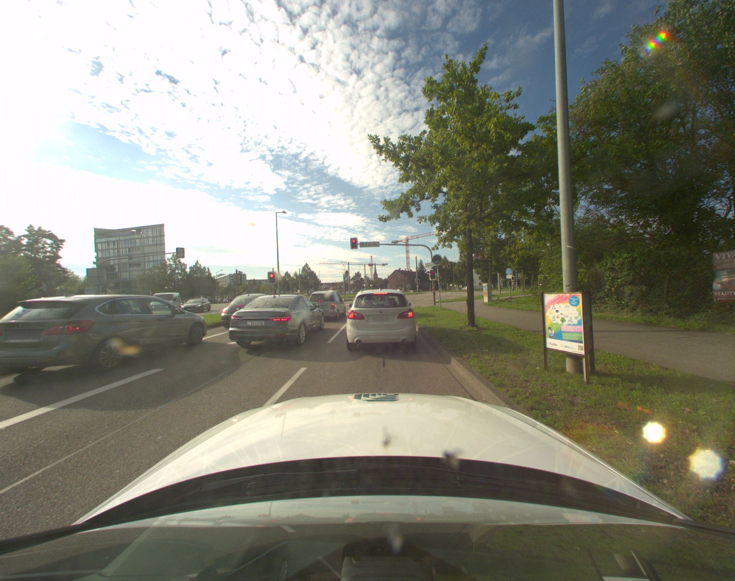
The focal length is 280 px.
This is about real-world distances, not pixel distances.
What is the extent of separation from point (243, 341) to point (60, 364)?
127 inches

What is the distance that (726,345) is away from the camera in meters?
5.04

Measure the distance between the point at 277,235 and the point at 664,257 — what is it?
89.3 ft

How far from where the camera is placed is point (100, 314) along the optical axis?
546 cm

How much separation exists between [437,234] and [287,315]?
6611 mm

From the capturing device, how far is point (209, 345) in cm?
805

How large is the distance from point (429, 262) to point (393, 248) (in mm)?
3433

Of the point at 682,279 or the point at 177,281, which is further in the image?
the point at 177,281

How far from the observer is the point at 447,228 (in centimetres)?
989

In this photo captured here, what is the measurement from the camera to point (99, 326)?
17.9 feet

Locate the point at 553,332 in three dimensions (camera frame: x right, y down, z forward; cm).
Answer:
(279, 66, 425)

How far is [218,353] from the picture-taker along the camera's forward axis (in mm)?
6945

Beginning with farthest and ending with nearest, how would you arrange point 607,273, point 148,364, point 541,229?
point 541,229, point 607,273, point 148,364

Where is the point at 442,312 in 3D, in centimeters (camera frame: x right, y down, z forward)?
(379, 126, 1487)

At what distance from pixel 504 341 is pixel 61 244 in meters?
77.3

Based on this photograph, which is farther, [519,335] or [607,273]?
[607,273]

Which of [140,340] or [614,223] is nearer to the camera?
[140,340]

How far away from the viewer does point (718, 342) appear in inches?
209

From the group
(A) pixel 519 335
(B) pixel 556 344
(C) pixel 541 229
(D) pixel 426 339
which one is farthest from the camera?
(C) pixel 541 229

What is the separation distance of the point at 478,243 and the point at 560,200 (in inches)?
1160

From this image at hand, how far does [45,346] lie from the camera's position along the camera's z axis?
499cm

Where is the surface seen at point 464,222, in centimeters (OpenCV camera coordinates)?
(251, -177, 749)

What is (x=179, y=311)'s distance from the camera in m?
7.50
